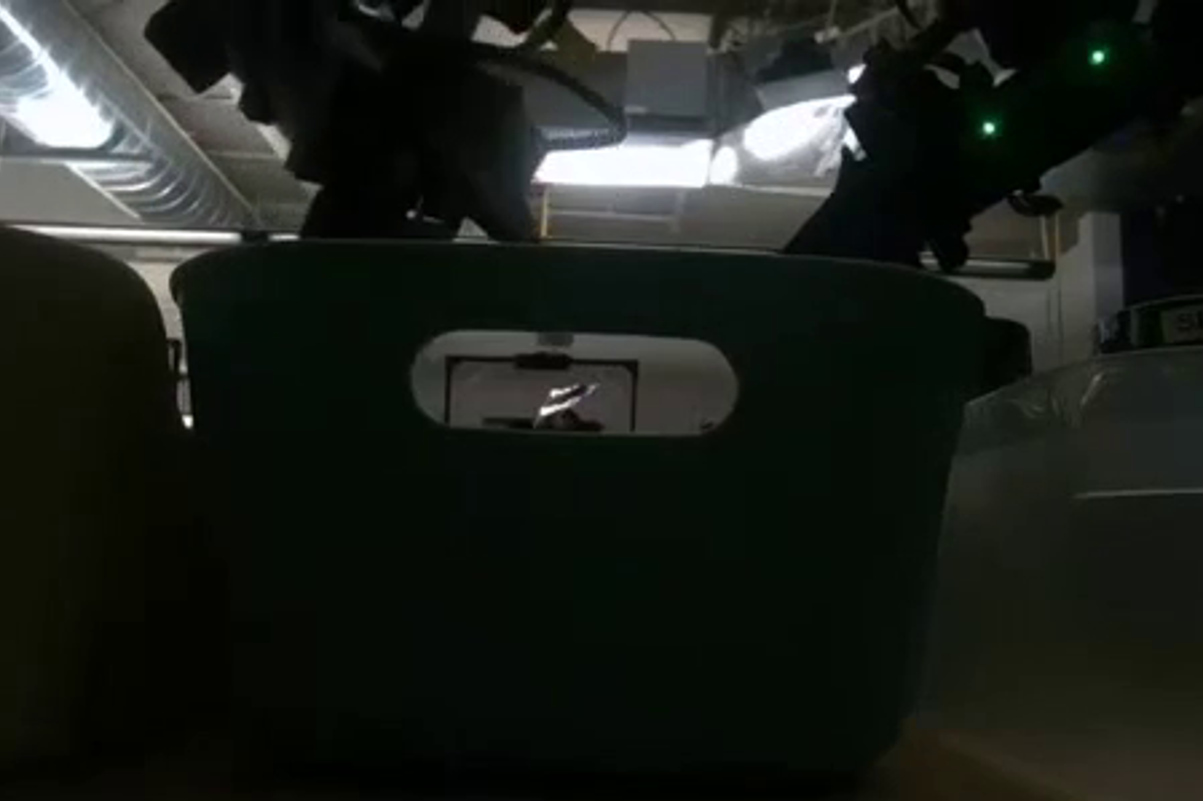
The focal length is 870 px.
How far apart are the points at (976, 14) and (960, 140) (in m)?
0.079
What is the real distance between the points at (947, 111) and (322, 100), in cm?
34.0
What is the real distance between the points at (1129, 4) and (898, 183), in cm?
16.8
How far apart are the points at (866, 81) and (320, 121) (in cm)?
33.1
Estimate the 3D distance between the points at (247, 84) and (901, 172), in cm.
29.8
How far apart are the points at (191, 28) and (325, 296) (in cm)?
12.9
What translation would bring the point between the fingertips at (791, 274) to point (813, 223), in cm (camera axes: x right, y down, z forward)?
0.4, -2.0, -4.1
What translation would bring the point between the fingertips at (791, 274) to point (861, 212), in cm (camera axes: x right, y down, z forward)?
2.9, -2.2, -5.5
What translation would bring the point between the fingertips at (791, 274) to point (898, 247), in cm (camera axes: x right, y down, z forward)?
6.6, -1.6, -0.5
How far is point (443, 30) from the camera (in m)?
0.310
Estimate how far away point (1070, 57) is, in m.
0.454
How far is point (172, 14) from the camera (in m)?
0.366
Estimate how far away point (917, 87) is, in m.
0.491
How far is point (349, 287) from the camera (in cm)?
36.8
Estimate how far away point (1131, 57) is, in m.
0.441
